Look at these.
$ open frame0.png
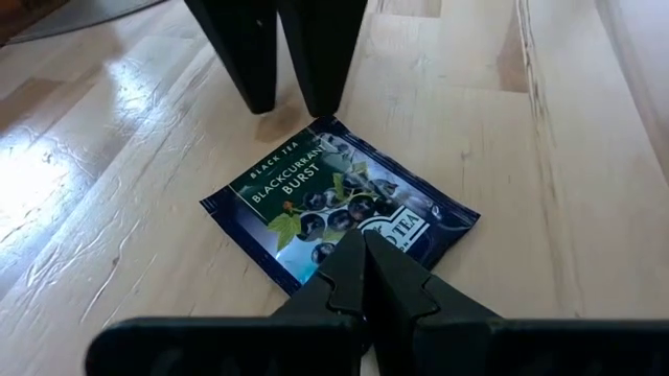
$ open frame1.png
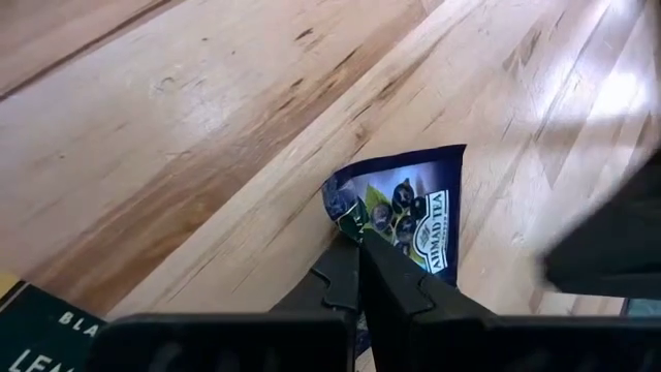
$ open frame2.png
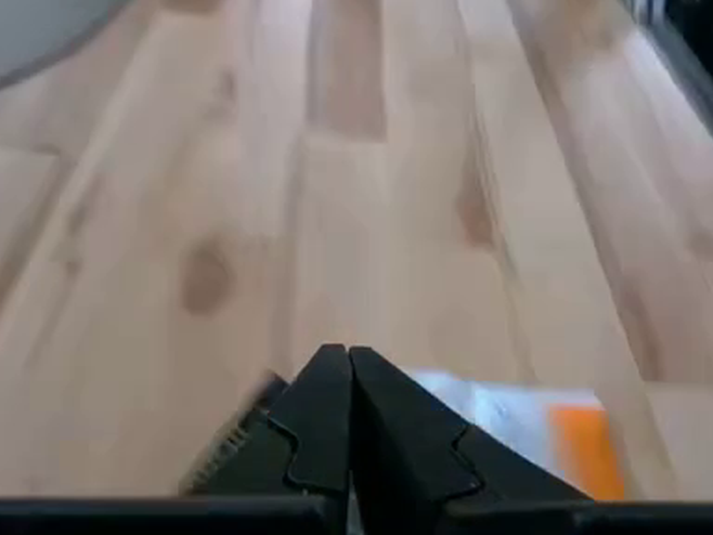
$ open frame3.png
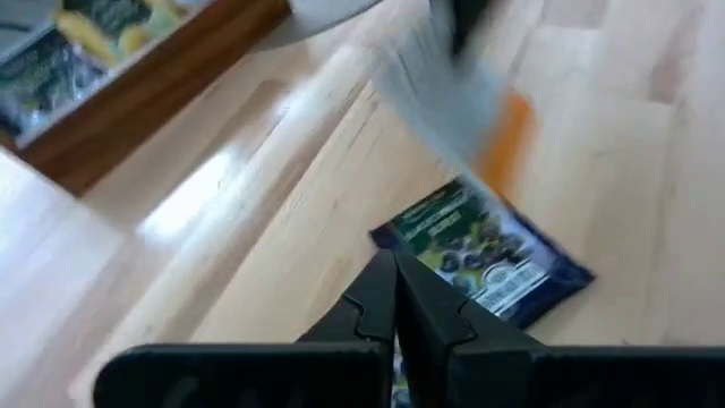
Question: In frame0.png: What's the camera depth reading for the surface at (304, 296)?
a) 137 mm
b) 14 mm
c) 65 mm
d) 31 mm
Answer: c)

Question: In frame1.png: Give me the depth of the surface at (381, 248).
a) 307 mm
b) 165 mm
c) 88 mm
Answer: c)

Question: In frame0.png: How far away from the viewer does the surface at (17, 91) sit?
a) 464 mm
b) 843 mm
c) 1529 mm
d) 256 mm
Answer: d)

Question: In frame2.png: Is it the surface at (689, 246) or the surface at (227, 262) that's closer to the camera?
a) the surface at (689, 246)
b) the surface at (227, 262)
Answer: b)

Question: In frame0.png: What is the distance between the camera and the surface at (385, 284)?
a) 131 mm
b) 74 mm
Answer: b)

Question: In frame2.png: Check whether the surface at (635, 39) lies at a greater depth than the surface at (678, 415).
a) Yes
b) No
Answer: a)

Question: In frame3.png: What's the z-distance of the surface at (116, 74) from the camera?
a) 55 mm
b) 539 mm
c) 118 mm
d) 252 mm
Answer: d)

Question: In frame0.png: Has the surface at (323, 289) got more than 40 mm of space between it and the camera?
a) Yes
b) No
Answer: a)

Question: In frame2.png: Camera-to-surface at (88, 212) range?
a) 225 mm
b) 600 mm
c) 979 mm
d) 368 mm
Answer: a)

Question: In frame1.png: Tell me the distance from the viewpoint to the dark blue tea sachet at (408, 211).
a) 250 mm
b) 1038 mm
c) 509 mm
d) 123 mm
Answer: d)

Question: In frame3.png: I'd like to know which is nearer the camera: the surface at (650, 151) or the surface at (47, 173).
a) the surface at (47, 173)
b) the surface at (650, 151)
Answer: b)

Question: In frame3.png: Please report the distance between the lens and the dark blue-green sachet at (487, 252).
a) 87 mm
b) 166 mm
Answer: b)

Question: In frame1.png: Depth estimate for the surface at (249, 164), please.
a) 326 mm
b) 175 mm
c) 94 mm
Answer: c)

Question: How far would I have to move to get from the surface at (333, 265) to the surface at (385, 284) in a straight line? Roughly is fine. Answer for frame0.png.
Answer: 13 mm.

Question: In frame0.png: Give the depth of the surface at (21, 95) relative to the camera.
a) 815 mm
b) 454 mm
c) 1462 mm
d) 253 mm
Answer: d)

